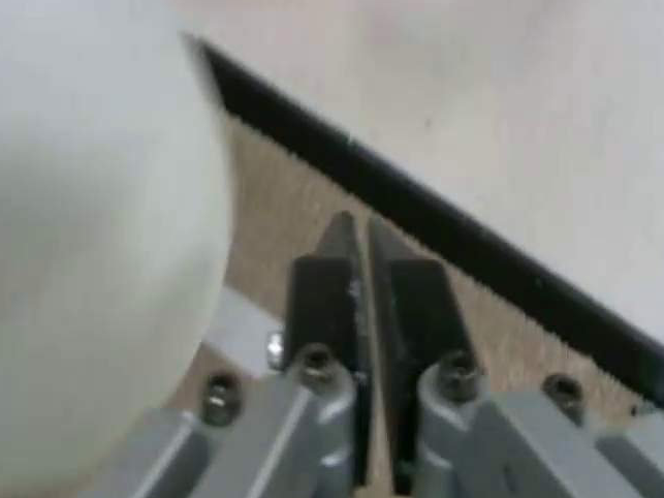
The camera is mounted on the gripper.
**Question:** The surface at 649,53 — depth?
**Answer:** 14.7 inches

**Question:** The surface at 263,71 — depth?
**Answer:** 21.6 inches

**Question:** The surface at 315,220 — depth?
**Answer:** 21.9 inches

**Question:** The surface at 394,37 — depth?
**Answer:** 18.0 inches

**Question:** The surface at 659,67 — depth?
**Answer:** 14.8 inches

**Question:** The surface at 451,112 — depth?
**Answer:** 18.7 inches

